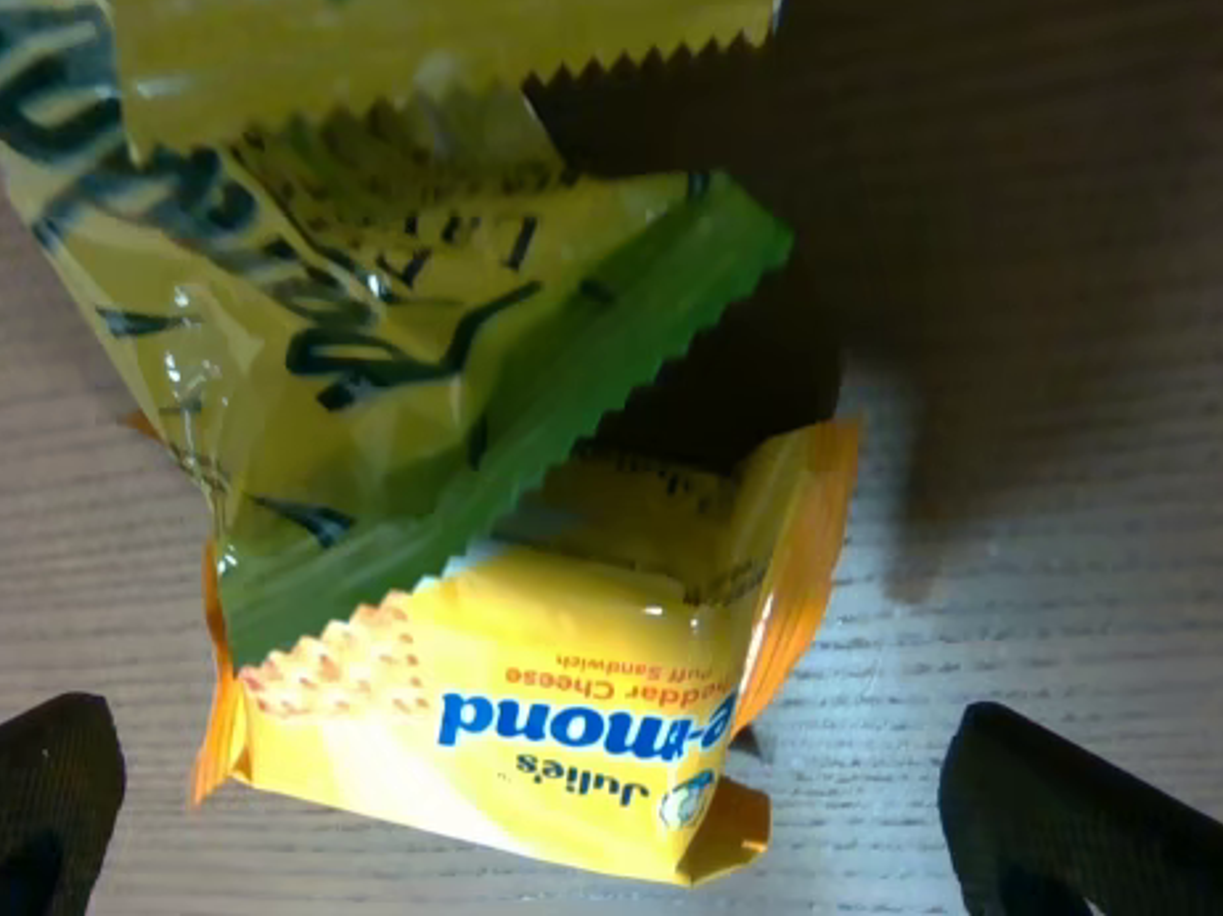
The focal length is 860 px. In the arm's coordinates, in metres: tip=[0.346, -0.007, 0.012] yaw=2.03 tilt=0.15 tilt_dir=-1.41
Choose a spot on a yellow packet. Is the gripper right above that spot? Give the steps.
Yellow packet: pixel (509, 716)
Spot straight below the gripper: (516, 743)
Error right in the picture ≈ 0.000 m
Error up in the picture ≈ 0.006 m
Picture right, in the arm's axes = (cos(yaw), sin(yaw)) = (cos(2.03), sin(2.03)) = (-0.443, 0.896)
Picture up, in the arm's axes = (-sin(yaw), cos(yaw)) = (-0.896, -0.443)
Move = error right × picture right + error up × picture up = 0.000 × (-0.443, 0.896) + 0.006 × (-0.896, -0.443) = (-0.005, -0.003) m
Goal = tip + move = (0.346, -0.007) + (-0.005, -0.003) = (0.341, -0.010) m
Distance to move = √((-0.005)² + (-0.003)²) = 0.006 m
Lined up (within 0.02 m)? 0.006 < 0.02, so yes
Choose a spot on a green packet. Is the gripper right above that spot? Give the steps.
Green packet: pixel (379, 297)
Spot straight below the gripper: (516, 743)
Error right in the picture ≈ -0.007 m
Error up in the picture ≈ 0.055 m
Picture right, in the arm's axes = (cos(yaw), sin(yaw)) = (cos(2.03), sin(2.03)) = (-0.443, 0.896)
Picture up, in the arm's axes = (-sin(yaw), cos(yaw)) = (-0.896, -0.443)
Move = error right × picture right + error up × picture up = -0.007 × (-0.443, 0.896) + 0.055 × (-0.896, -0.443) = (-0.046, -0.031) m
Goal = tip + move = (0.346, -0.007) + (-0.046, -0.031) = (0.300, -0.038) m
Distance to move = √((-0.046)² + (-0.031)²) = 0.055 m
Lined up (within 0.02 m)? 0.055 ≥ 0.02, so no
